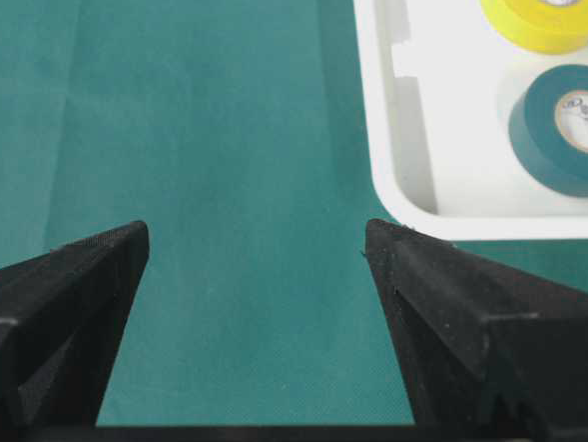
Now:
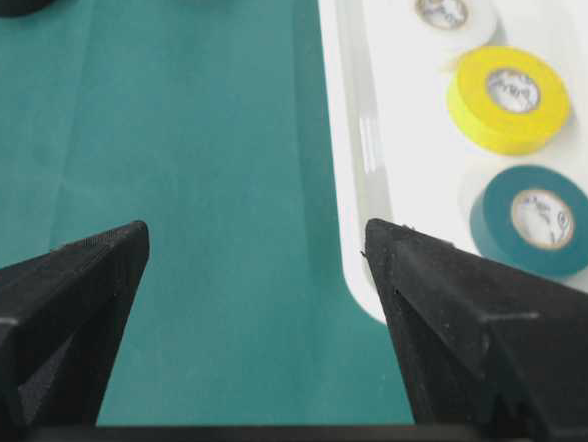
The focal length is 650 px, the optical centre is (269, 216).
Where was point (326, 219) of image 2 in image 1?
[353, 128]
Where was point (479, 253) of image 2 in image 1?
[518, 161]
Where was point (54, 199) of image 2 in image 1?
[60, 114]
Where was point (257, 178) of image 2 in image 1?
[276, 86]
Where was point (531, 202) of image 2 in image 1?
[576, 105]
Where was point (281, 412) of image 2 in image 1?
[309, 331]
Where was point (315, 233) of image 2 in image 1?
[341, 143]
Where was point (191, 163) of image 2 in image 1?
[205, 72]
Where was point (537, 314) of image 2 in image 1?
on the gripper
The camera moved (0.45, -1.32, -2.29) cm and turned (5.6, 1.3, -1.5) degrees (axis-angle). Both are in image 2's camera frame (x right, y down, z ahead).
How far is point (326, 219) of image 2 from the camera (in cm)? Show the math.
Match in image 1: (353, 128)
Lens distortion: small
With the camera's turn undone = (353, 128) rotated by (-5.6, -1.3, 1.5) degrees = (339, 194)
Shift in y = 194 - 219 = -25 px
Pixels from centre = 194 - 216 = -22 px
Depth = (focal length * move down - pixels from centre * move ahead) / shift = (650 * (-1.32) - (-22) * (-2.29)) / (-25) = (-858 - 50.38) / (-25) = -908.38 / (-25) = 36.3 cm
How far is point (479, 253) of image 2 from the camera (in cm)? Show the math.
Match in image 1: (518, 161)
Lens distortion: small
With the camera's turn undone = (518, 161) rotated by (-5.6, -1.3, 1.5) degrees = (501, 231)
Shift in x = 501 - 479 = 22 px
Pixels from centre = 501 - 269 = 232 px
Depth = (focal length * move right - pixels from centre * move ahead) / shift = (650 * 0.45 - 232 * (-2.29)) / 22 = (292.5 - (-531.28)) / 22 = 823.78 / 22 = 37.4 cm
